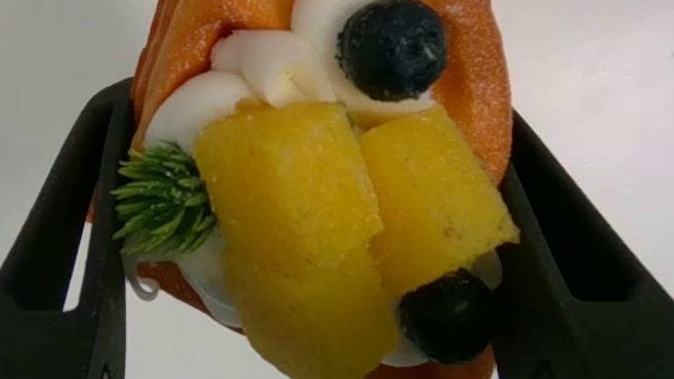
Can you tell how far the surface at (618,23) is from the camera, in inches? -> 10.7
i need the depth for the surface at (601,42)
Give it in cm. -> 27.3
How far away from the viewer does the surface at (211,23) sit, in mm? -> 98
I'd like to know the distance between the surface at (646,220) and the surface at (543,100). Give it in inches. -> 2.6
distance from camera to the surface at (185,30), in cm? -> 9.8
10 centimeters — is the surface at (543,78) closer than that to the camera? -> no
